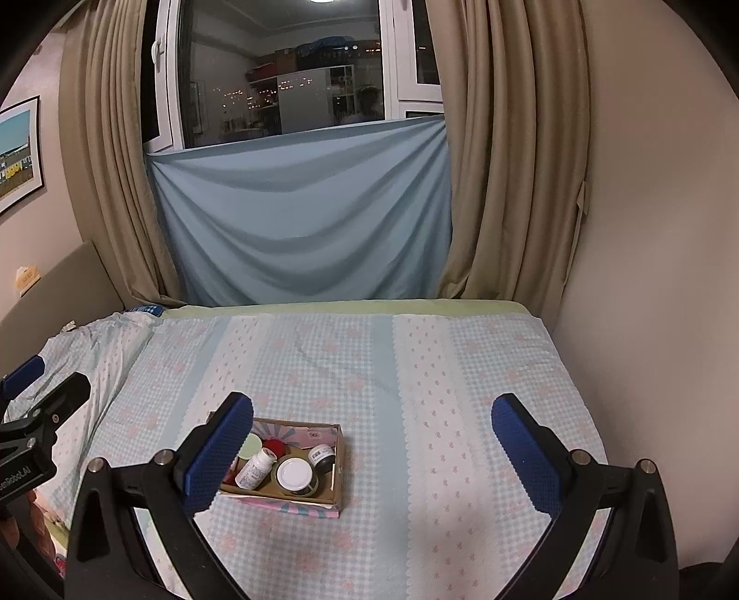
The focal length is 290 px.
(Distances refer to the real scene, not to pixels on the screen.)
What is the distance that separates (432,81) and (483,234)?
53.8cm

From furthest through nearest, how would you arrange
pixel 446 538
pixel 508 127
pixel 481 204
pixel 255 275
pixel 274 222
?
pixel 255 275, pixel 274 222, pixel 481 204, pixel 508 127, pixel 446 538

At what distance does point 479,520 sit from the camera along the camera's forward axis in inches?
16.01

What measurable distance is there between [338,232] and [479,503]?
38.12 inches

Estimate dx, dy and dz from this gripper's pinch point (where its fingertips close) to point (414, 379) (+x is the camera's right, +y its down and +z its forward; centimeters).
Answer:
(11.2, 13.1, 57.3)

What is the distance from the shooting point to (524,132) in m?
0.589

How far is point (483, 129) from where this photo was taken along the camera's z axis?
0.598 m

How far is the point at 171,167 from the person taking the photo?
831 millimetres

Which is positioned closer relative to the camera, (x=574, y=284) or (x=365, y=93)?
(x=365, y=93)

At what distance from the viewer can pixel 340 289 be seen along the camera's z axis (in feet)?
3.900

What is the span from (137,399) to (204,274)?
2.182ft

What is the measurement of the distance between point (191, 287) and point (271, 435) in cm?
97.7

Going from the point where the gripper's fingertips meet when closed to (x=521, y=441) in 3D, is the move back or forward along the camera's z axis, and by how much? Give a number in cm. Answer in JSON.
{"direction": "back", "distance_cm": 4.8}

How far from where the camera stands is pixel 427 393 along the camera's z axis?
0.669 m

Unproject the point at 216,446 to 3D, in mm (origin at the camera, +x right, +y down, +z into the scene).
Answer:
(-49, 43, 75)

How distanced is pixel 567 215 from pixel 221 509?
4.049ft

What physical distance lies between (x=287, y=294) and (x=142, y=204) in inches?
30.81

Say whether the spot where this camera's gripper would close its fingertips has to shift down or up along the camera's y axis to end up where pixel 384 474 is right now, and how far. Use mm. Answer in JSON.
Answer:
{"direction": "down", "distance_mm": 293}

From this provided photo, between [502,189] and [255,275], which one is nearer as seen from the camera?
[502,189]

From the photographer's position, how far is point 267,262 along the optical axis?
110.6cm

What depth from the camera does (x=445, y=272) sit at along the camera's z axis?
96.9cm

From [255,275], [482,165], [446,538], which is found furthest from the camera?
[255,275]

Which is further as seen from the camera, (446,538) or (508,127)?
(508,127)

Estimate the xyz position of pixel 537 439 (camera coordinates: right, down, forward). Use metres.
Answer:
(0.054, 0.041, 0.073)

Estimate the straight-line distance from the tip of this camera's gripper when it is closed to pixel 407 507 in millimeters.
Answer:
474

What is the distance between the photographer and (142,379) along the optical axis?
2.277 ft

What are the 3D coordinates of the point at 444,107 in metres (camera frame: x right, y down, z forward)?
(0.213, -0.585, 0.630)
